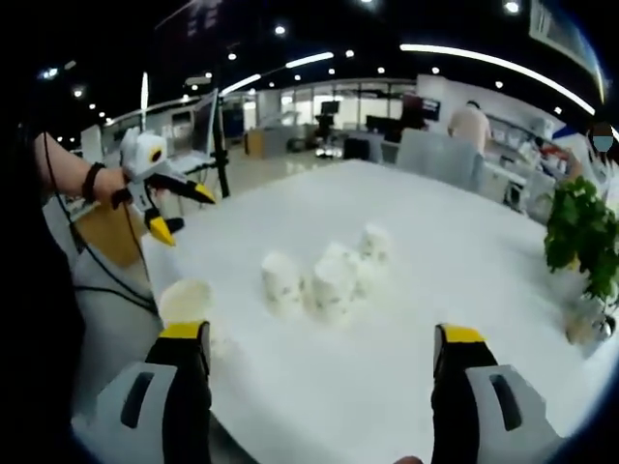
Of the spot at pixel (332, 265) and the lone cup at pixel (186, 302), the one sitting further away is the spot at pixel (332, 265).
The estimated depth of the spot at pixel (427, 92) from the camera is eleven feet.
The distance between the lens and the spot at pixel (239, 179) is twelve feet.
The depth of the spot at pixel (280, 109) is seventeen feet.
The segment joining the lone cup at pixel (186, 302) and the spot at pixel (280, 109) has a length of twenty-one feet.
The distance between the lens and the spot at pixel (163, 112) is twelve feet.
